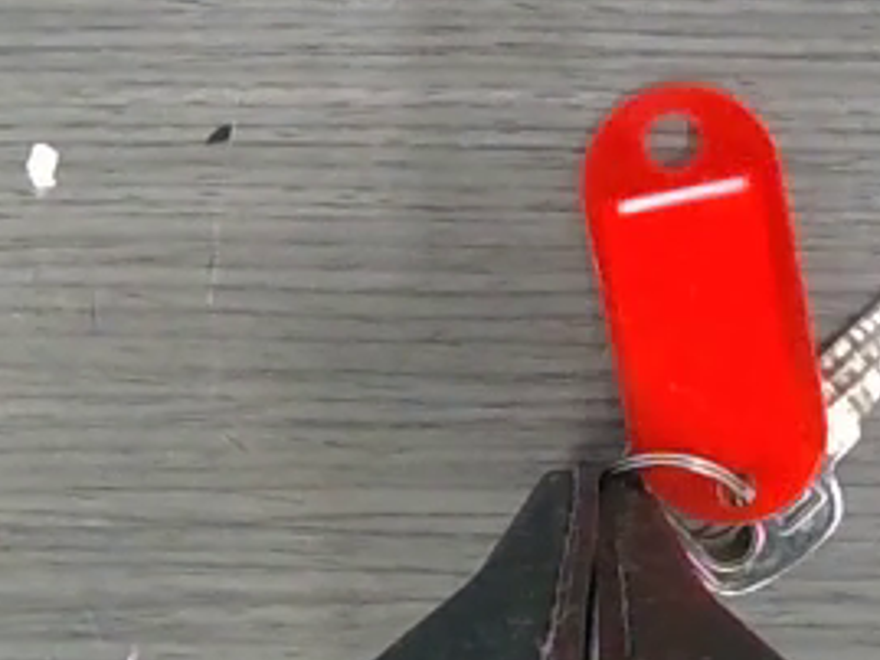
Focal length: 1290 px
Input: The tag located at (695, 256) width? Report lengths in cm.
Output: 2.2 centimeters, roughly.
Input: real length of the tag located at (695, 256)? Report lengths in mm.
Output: It measures roughly 50 millimeters.
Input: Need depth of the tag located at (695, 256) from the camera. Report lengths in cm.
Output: 14.0 centimeters, roughly.
